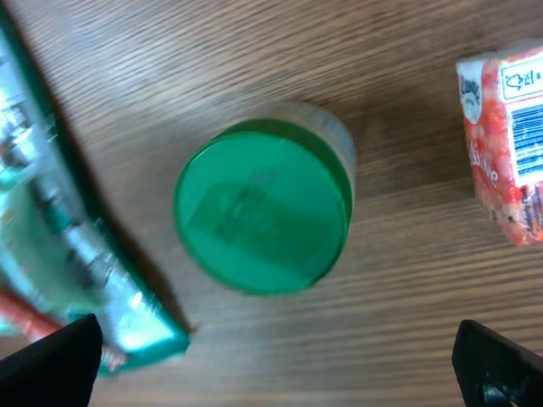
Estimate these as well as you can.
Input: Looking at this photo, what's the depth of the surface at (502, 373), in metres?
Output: Close to 0.074 metres.
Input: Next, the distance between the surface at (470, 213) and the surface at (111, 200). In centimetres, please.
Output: The distance is about 22.3 centimetres.
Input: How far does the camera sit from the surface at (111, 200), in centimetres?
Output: Approximately 25.0 centimetres.
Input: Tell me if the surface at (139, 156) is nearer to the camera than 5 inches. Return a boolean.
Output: False
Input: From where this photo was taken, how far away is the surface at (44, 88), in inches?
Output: About 9.0 inches.
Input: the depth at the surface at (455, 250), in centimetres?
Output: It's 20.5 centimetres away.
